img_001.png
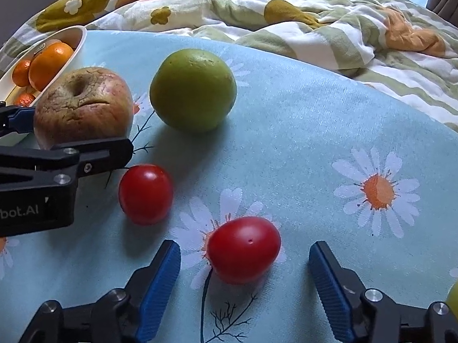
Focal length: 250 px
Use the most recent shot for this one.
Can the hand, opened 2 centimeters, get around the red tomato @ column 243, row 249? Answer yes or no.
No
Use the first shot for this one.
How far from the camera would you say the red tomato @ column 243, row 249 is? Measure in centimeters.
10.3 centimeters
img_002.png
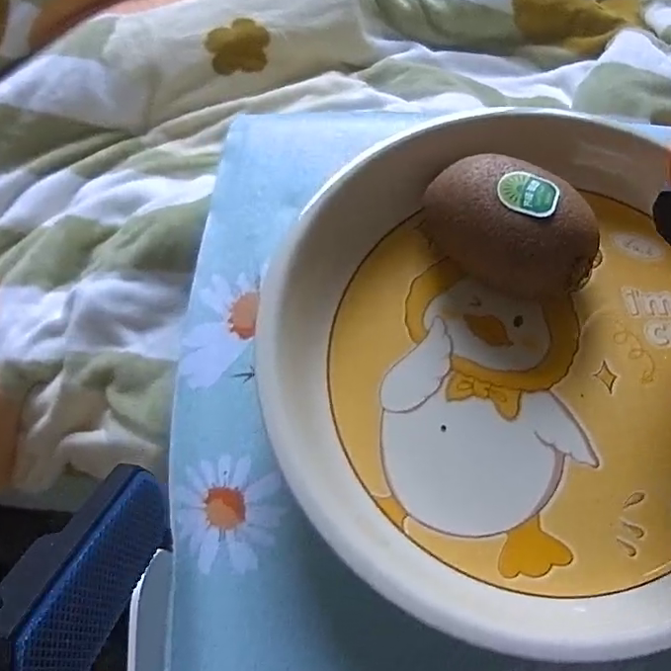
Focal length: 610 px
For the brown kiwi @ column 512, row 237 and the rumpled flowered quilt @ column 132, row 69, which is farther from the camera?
The rumpled flowered quilt
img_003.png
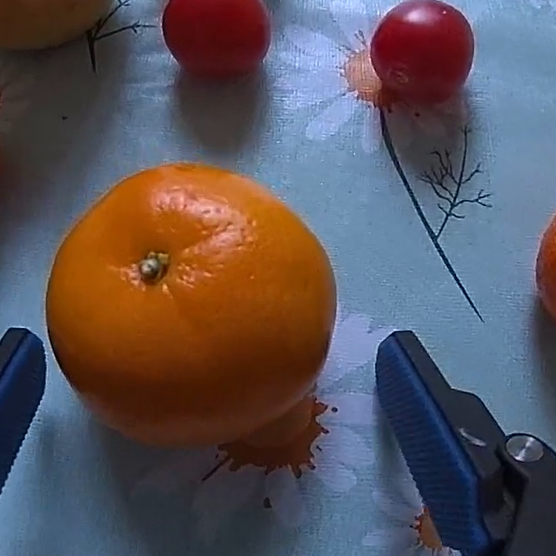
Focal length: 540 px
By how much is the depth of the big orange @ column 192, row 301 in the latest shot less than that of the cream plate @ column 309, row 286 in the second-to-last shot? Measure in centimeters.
11.2 centimeters
